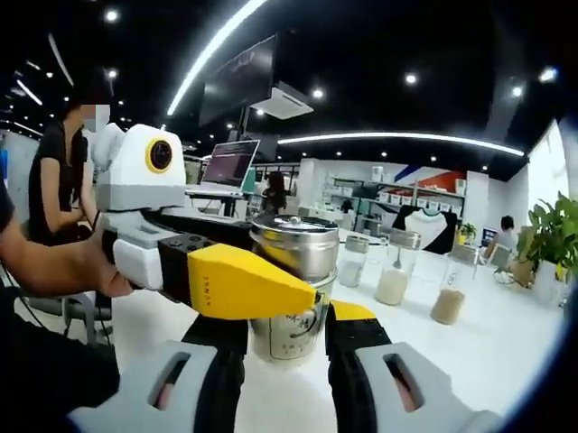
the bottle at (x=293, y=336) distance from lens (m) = 0.082
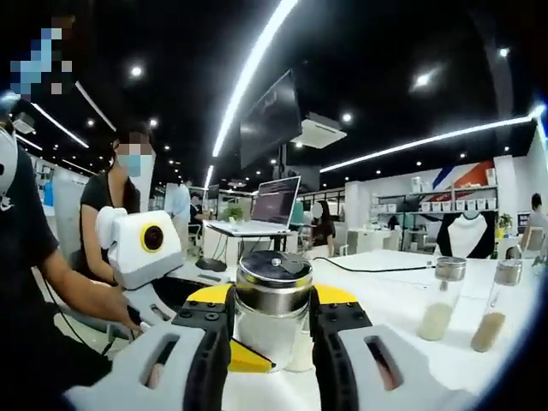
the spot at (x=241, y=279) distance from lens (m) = 0.096
